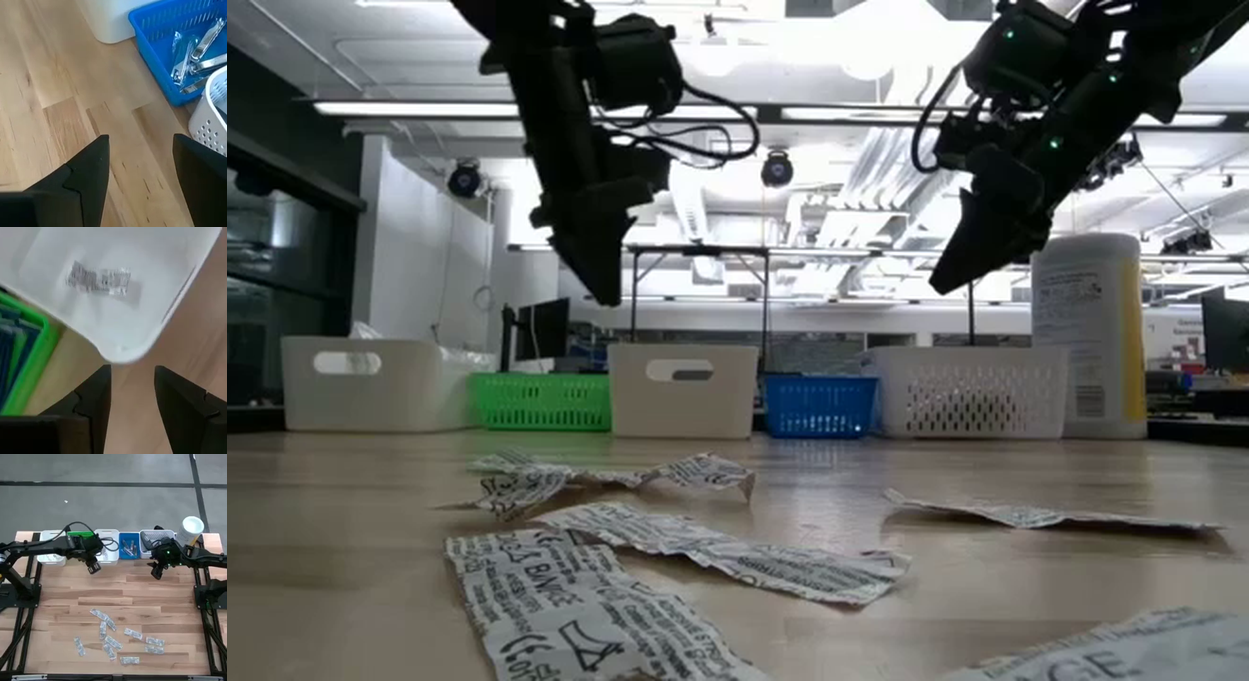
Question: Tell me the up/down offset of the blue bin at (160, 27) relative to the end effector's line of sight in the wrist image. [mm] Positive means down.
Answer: -47

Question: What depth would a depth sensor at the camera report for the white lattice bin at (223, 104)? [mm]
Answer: 247

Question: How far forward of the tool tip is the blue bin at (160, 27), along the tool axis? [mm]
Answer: 191

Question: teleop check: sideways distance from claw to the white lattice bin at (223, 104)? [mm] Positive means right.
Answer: +99

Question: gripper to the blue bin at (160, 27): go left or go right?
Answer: right

